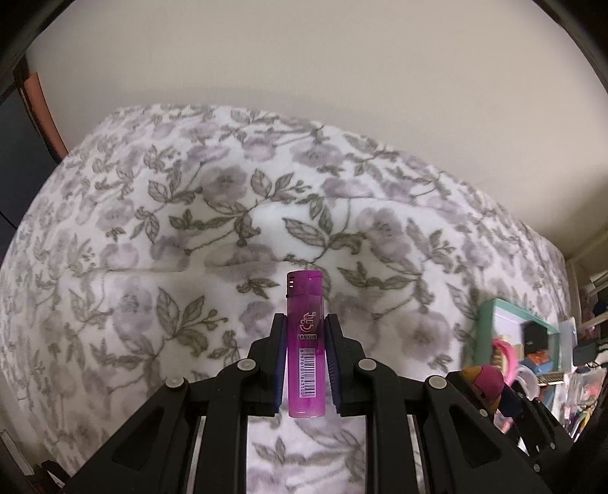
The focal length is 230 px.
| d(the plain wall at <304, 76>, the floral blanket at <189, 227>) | 0.306 meters. |
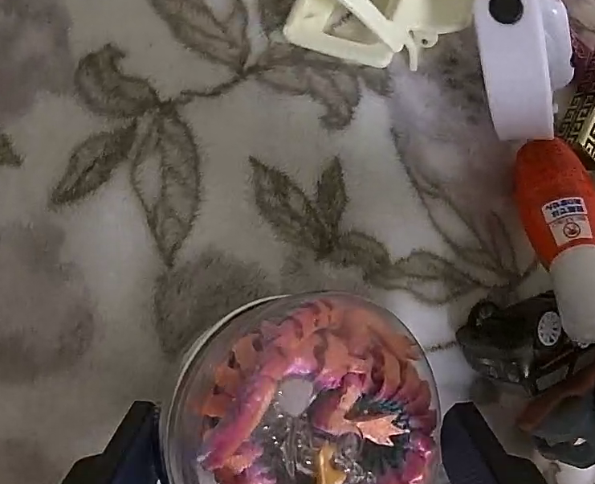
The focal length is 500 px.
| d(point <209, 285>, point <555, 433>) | 0.118 meters. |
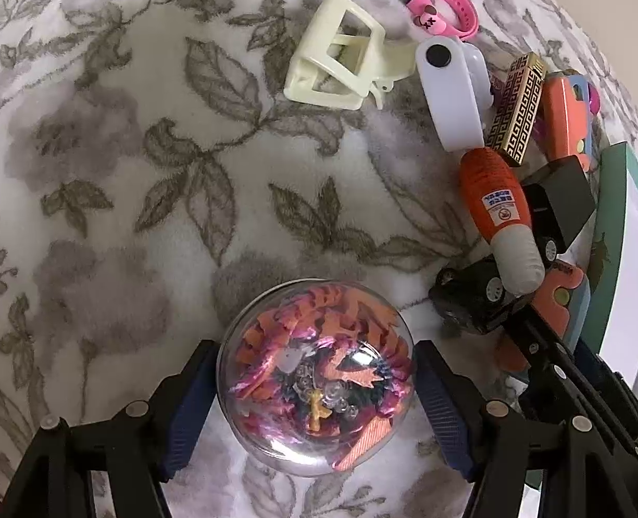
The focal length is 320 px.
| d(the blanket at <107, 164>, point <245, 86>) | 0.070 meters. |
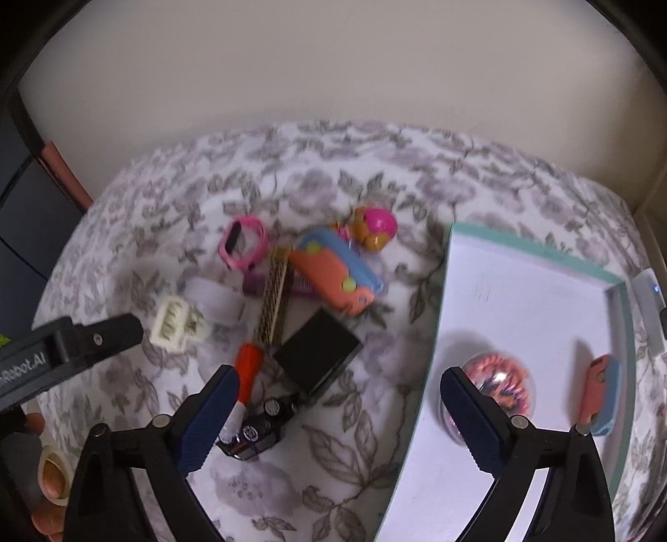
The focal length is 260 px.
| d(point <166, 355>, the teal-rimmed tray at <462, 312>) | 0.280 meters. |
